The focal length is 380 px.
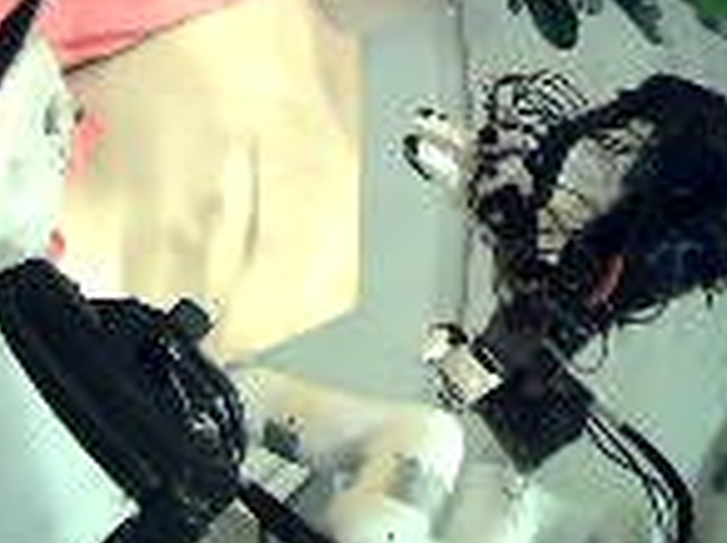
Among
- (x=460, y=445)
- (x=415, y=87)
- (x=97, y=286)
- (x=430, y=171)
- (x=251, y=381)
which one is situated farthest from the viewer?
(x=415, y=87)

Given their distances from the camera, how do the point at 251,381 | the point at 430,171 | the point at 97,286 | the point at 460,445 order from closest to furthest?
1. the point at 430,171
2. the point at 97,286
3. the point at 460,445
4. the point at 251,381

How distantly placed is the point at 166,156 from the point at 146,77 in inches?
3.25

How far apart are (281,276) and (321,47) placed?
388mm

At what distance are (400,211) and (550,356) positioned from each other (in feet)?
3.28

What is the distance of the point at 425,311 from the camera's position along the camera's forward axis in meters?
1.22

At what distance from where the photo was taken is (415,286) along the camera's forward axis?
1.22 metres

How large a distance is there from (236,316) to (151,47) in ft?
1.09

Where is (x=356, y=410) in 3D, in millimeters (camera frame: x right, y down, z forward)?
(-2, 150, 417)

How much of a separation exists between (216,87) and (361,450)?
0.42 m

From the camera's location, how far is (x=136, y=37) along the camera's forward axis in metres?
0.25

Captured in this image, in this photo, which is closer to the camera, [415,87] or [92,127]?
[92,127]

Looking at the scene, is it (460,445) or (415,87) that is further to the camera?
(415,87)

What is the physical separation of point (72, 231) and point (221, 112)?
0.725 ft

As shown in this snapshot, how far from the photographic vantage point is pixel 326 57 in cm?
58.4

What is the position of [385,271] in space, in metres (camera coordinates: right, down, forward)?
(0.071, 0.001, 1.238)

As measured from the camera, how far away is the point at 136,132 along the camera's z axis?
28.2 centimetres

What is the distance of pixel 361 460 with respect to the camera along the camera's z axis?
39.0 centimetres

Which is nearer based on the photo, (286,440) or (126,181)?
(126,181)

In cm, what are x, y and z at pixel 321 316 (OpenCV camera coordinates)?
(-7.1, 7.9, 67.1)

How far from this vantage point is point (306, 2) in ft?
1.68

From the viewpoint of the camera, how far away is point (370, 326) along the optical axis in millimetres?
1290

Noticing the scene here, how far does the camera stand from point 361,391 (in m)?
1.34
